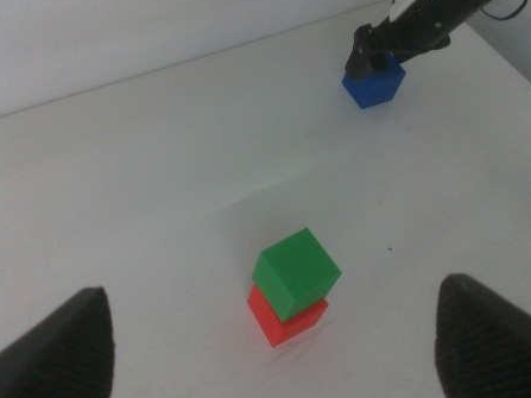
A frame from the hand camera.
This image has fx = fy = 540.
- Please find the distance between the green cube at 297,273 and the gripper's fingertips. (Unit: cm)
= 30.6
